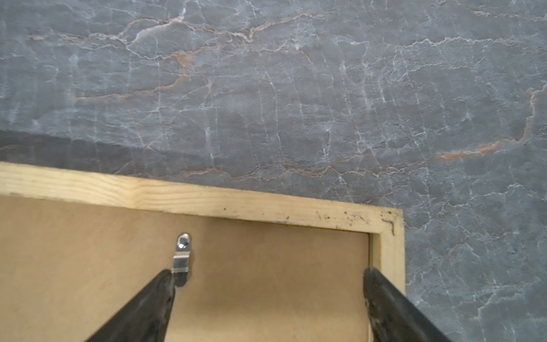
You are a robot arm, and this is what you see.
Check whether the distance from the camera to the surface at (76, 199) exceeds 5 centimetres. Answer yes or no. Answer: Yes
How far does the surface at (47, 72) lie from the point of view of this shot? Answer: 12.6 centimetres
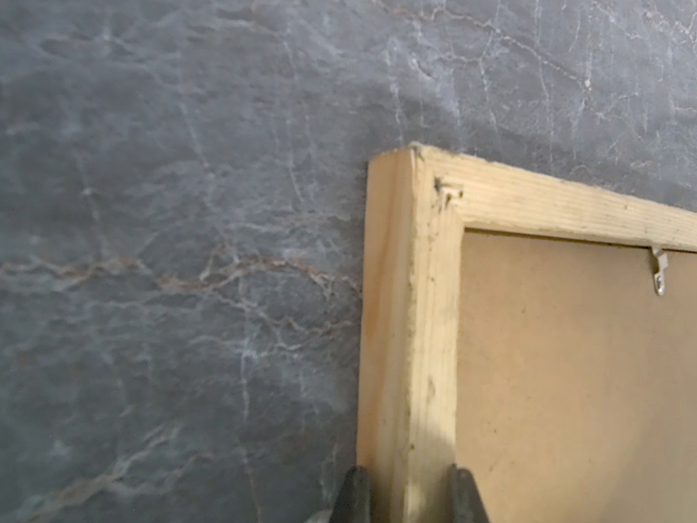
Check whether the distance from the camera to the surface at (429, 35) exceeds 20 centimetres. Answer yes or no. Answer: No
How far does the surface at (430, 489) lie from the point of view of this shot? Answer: 9.1 centimetres
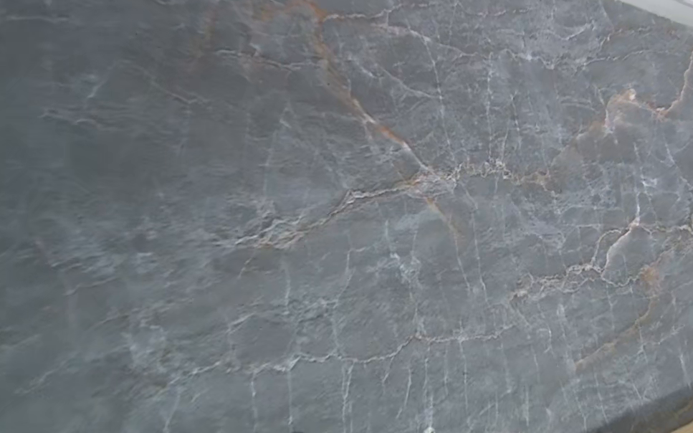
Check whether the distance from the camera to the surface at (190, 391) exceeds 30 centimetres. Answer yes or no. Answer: No
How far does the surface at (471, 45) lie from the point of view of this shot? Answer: 20.7 centimetres
